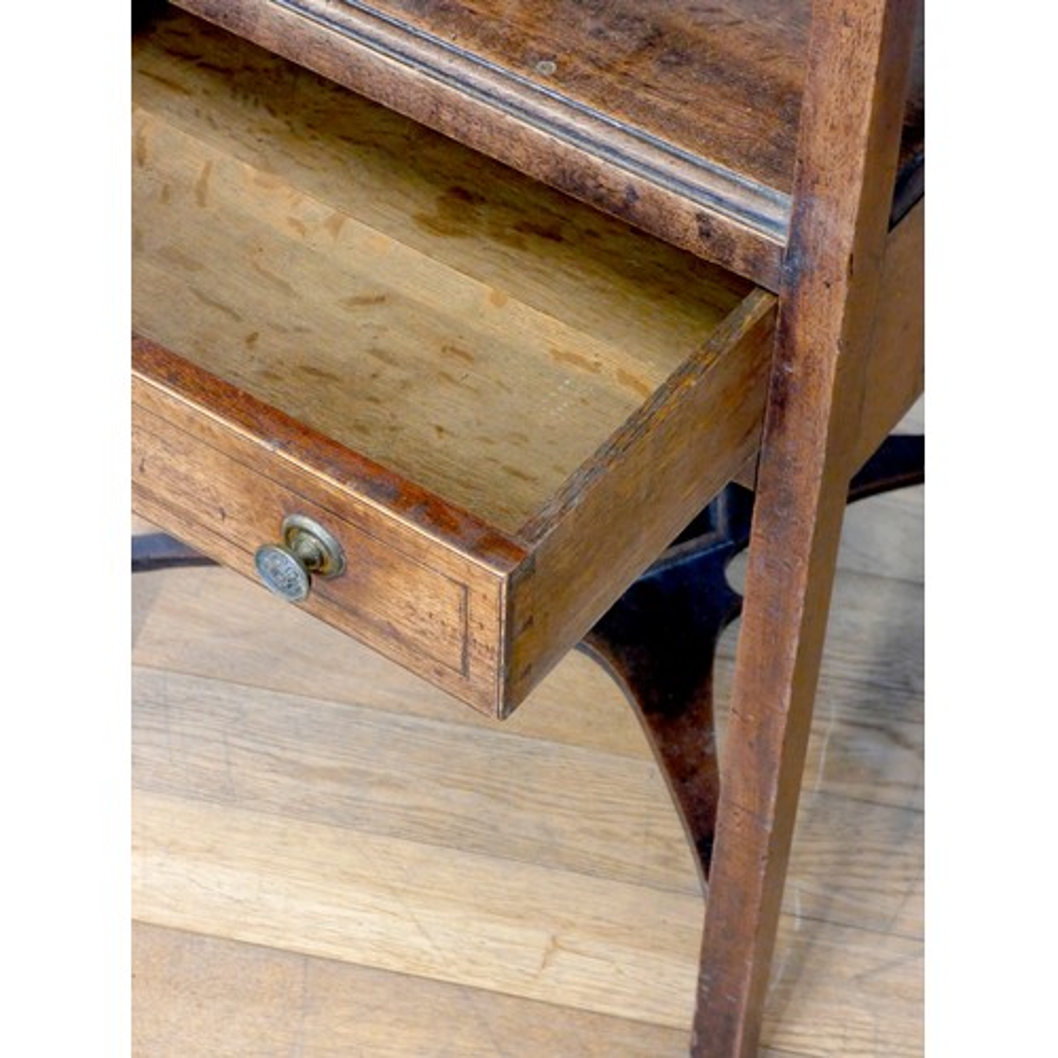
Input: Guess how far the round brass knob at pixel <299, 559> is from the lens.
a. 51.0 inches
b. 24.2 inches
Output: a
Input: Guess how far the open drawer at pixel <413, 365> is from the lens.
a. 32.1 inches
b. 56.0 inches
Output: b
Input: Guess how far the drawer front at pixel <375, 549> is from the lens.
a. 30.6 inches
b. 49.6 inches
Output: b
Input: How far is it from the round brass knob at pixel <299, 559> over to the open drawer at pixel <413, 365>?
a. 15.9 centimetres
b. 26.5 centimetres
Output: a
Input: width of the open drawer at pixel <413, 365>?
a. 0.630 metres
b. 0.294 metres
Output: b
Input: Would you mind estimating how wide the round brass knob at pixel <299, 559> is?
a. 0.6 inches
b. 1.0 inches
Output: b
